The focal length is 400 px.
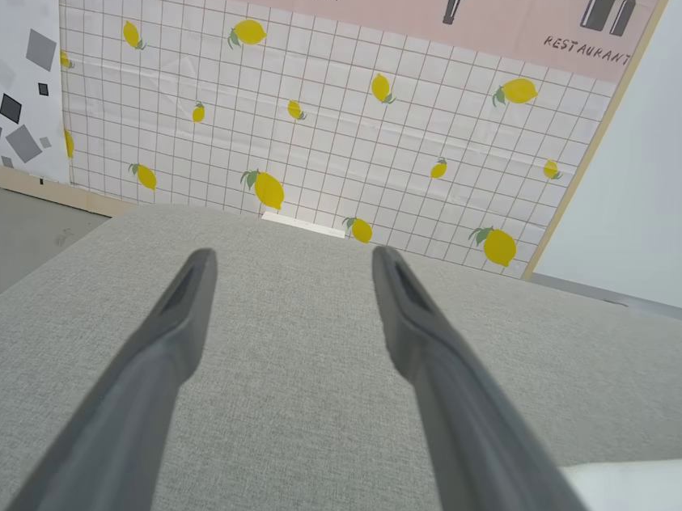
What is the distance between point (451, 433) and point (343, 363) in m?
0.248

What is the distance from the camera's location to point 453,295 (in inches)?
17.16

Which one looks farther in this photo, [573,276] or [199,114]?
[573,276]

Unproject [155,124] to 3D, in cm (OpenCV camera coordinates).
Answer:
(-46.8, -33.3, 92.4)

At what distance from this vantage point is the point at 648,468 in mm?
291

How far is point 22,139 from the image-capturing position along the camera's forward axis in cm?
95.7

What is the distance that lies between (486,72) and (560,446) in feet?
2.562

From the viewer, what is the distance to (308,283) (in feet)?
1.280

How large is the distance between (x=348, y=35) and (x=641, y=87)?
2.342ft

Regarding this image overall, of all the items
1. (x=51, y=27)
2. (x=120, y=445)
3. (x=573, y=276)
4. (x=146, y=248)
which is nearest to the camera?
(x=120, y=445)

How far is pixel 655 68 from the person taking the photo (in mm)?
976

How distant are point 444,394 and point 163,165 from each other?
1060 millimetres

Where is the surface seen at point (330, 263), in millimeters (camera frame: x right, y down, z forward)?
(-13, 8, 435)

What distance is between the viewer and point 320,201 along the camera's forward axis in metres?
1.006

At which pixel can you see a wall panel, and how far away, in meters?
(328, 116), 0.907 meters

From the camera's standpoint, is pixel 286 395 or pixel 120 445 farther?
pixel 286 395

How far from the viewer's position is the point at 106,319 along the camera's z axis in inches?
11.56

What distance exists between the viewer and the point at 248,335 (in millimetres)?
309
